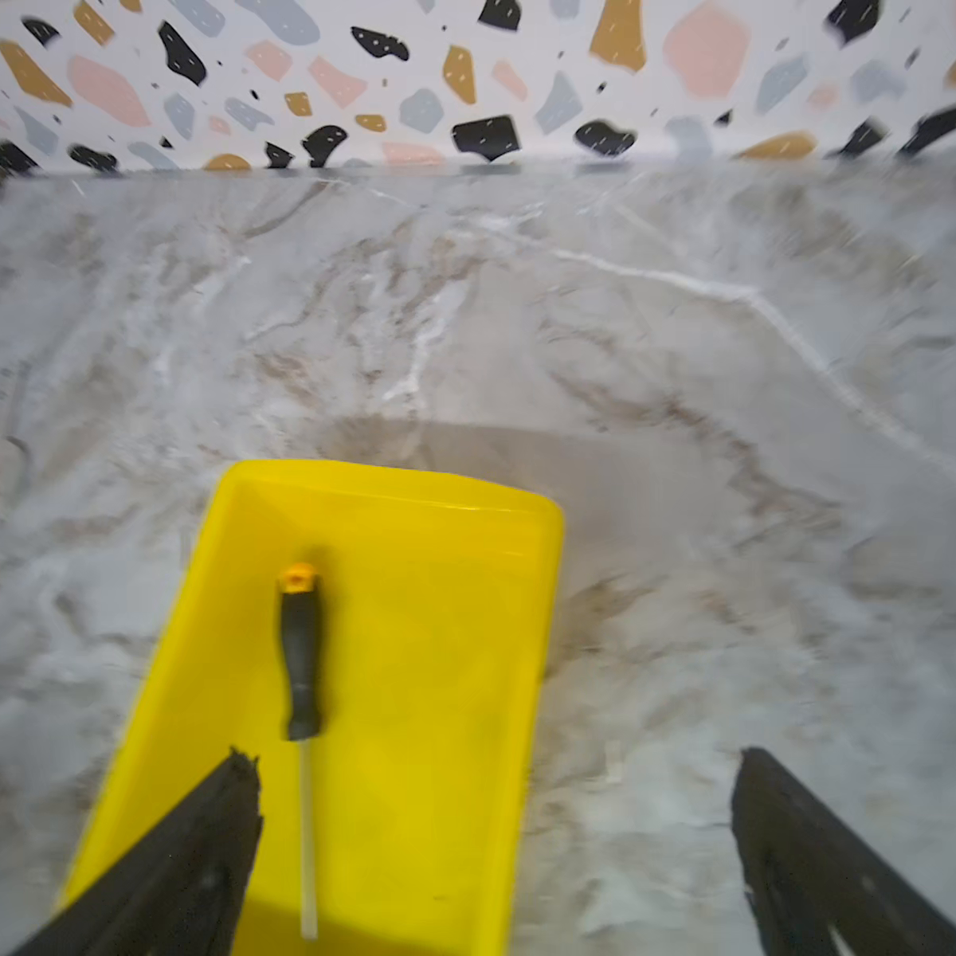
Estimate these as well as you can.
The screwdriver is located 24 centimeters from the end effector's fingertips.
